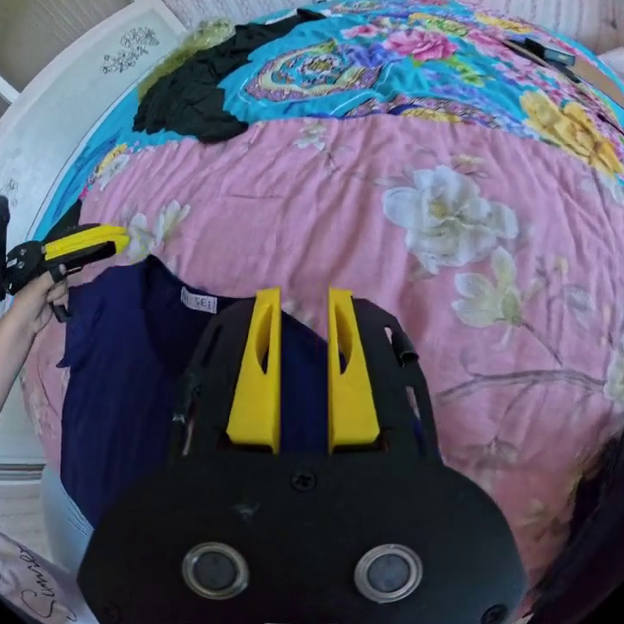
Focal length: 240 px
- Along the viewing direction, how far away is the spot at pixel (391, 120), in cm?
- 23.9 centimetres
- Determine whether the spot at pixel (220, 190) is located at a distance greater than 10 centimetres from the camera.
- yes
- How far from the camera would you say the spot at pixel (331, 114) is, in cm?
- 27.0 centimetres
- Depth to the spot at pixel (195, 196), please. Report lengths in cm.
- 26.9 centimetres
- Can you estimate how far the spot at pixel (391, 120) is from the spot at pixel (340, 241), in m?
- 0.200 metres
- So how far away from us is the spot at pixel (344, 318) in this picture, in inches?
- 3.9 inches
